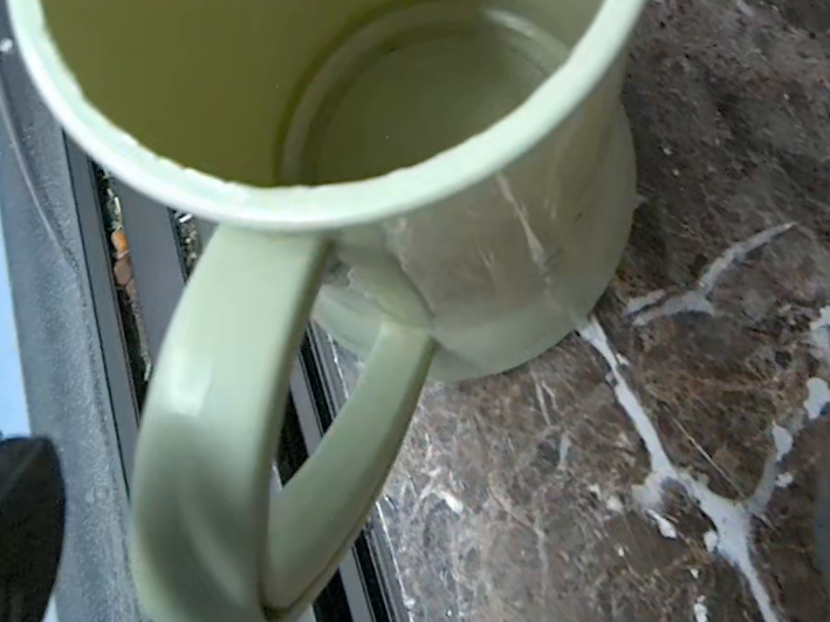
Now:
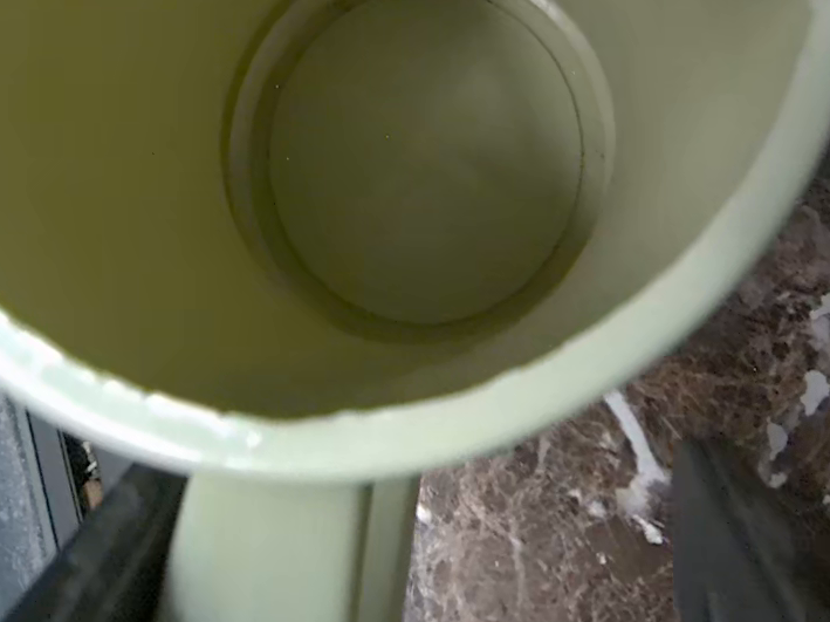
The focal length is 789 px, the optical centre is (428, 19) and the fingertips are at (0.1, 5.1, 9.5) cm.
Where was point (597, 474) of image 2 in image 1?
[614, 471]
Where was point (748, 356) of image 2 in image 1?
[753, 364]
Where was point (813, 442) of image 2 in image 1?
[816, 444]
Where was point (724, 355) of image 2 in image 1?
[730, 362]
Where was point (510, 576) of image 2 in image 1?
[535, 565]
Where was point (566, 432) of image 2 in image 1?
[584, 432]
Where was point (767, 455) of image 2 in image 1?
[773, 455]
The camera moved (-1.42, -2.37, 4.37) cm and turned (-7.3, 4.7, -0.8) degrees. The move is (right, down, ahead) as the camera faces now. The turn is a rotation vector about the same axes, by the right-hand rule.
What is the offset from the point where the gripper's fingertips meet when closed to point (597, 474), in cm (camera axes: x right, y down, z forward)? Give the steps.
In image 1: (614, 471)
Lens distortion: small
With the camera's turn undone = (614, 471) rotated by (7.3, -4.7, 0.8) degrees = (533, 342)
Shift in y = 342 − 474 = -132 px
Pixels from centre = 342 − 19 = 323 px
Depth = (focal length × move down − pixels from centre × move ahead) ÷ shift = (789 × (-2.37) − 323 × 4.37) ÷ (-132) = (-1869.93 − 1411.51) ÷ (-132) = -3281.44 ÷ (-132) = 24.9 cm
Right of the camera ≈ 5.3 cm
Down from the camera ≈ 13.5 cm
From the fingertips = (right, down, depth) − fingertips = (5.3, 13.5, 24.9) − (0.1, 5.1, 9.5) = (5.2, 8.4, 15.4) cm
Between the fingers? no
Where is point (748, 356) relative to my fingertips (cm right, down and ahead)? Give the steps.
In image 1: (753, 364)
Lens distortion: small
With the camera's turn undone = (753, 364) rotated by (7.3, -4.7, 0.8) degrees = (663, 246)
Shift in y = 246 − 356 = -110 px
Pixels from centre = 246 − 19 = 227 px
Depth = (focal length × move down − pixels from centre × move ahead) ÷ shift = (789 × (-2.37) − 227 × 4.37) ÷ (-110) = (-1869.93 − 991.99) ÷ (-110) = -2861.92 ÷ (-110) = 26.0 cm
Right of the camera ≈ 10.6 cm
Down from the camera ≈ 10.4 cm
From the fingertips = (right, down, depth) − fingertips = (10.6, 10.4, 26.0) − (0.1, 5.1, 9.5) = (10.5, 5.3, 16.5) cm
Between the fingers? no
